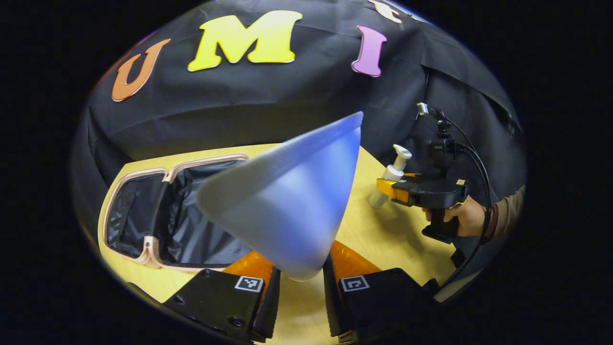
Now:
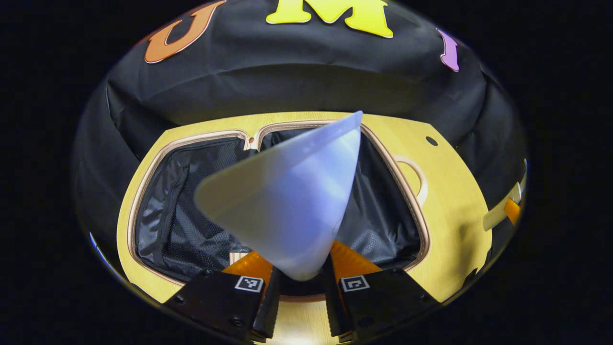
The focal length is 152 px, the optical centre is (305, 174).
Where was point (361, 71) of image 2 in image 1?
[259, 106]
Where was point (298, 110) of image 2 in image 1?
[215, 147]
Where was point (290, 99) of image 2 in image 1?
[207, 139]
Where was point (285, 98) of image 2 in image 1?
[203, 138]
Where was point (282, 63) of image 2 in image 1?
[198, 110]
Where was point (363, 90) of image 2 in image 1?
[264, 123]
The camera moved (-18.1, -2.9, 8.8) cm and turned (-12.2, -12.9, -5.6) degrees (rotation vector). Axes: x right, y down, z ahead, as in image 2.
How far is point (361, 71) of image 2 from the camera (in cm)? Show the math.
Match in image 1: (259, 106)
Lens distortion: too large to triangulate
Depth by eye: about 30.3 cm
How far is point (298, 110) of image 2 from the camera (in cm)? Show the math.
Match in image 1: (215, 147)
Lens distortion: too large to triangulate
Depth by eye: about 40.8 cm
